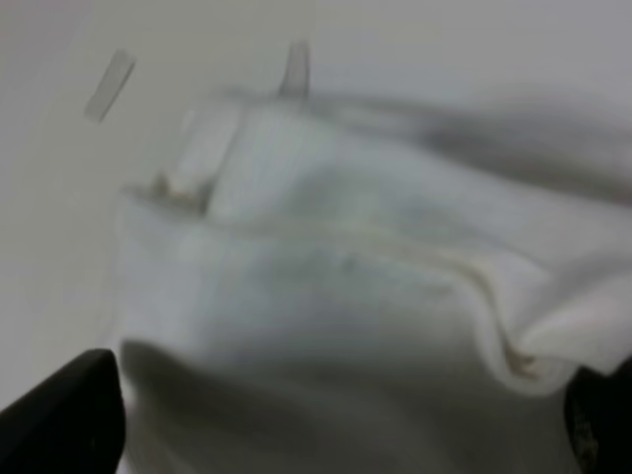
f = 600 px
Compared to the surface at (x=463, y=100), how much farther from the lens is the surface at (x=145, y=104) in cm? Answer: It's 5.0cm deeper.
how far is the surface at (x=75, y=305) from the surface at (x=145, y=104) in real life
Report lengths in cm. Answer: roughly 8.4cm
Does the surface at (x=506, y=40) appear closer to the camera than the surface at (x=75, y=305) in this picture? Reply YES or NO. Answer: YES
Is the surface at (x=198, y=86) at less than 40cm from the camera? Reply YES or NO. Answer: YES
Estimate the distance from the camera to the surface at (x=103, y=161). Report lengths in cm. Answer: I'd say 24.3cm.
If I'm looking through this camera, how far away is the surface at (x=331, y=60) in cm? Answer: 21.5cm.
